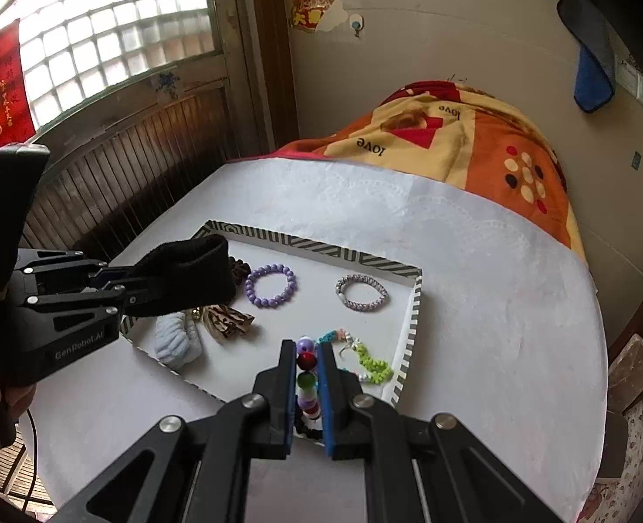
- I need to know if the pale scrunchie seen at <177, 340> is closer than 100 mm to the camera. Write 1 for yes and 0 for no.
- 0
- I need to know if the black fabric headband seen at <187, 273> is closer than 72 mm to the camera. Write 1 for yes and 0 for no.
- 0
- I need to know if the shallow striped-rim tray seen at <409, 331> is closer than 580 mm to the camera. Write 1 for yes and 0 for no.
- 1
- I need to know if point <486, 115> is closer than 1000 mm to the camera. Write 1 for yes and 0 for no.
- 1
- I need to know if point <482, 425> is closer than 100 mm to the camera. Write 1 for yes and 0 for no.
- 0
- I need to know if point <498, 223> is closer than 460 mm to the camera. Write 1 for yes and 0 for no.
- 1
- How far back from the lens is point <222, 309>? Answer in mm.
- 290 mm
